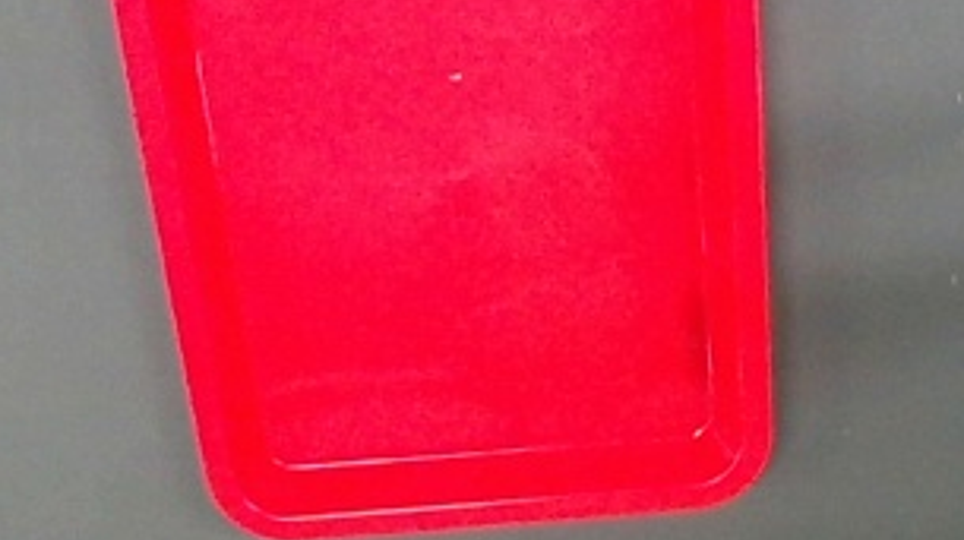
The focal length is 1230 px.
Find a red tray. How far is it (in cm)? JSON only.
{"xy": [437, 143], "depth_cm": 54.8}
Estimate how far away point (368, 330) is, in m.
0.576
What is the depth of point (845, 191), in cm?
55.5
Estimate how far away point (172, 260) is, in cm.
54.5
